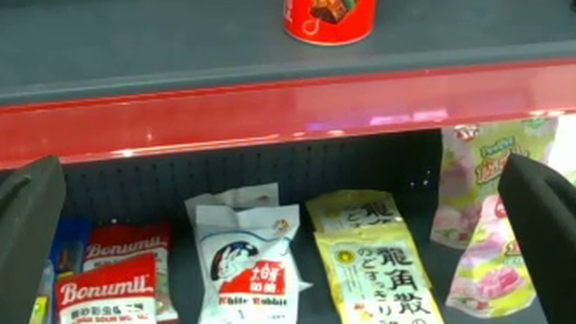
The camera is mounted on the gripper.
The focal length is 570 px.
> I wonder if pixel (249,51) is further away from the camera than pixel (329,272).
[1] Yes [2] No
[2]
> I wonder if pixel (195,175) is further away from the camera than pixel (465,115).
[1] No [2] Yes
[2]
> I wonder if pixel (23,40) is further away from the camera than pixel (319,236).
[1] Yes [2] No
[2]
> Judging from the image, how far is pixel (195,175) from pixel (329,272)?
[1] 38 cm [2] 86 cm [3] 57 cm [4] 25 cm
[4]
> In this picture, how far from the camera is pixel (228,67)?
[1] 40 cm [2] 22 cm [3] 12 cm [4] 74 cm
[1]
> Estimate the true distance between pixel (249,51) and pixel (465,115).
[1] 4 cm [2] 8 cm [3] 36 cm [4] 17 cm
[4]
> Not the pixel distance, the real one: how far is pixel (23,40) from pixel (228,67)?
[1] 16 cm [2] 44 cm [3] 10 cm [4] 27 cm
[1]
